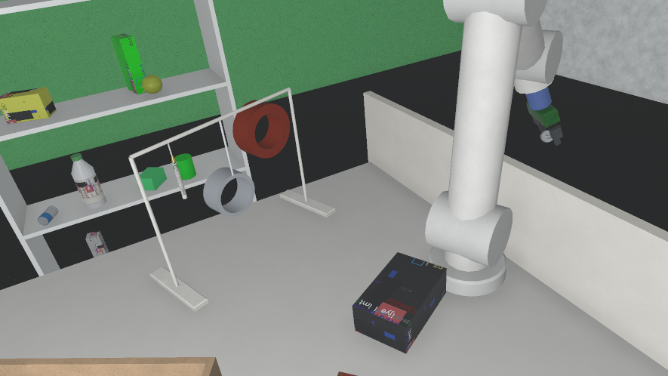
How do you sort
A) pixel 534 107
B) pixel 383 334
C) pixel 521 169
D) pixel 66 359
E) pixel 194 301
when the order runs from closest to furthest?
pixel 66 359 → pixel 383 334 → pixel 521 169 → pixel 194 301 → pixel 534 107

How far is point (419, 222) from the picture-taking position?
1016mm

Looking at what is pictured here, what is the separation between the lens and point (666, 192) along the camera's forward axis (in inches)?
91.67

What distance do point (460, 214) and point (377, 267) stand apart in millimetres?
211

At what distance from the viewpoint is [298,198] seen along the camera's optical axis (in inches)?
44.38

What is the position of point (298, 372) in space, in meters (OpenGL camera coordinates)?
(-0.055, -0.284, -0.714)

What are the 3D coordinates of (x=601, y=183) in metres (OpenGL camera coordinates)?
(1.414, 0.022, -2.455)

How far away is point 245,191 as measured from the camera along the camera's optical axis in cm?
98.7

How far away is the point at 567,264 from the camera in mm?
760

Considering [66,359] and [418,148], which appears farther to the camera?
[418,148]

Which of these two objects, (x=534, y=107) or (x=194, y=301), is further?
(x=534, y=107)

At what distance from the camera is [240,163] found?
1670 millimetres

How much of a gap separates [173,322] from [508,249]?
632 millimetres

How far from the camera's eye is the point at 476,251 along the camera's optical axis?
2.500ft

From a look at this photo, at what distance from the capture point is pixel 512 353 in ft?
2.31

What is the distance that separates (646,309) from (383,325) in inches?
14.67

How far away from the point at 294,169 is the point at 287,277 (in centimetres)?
206.4
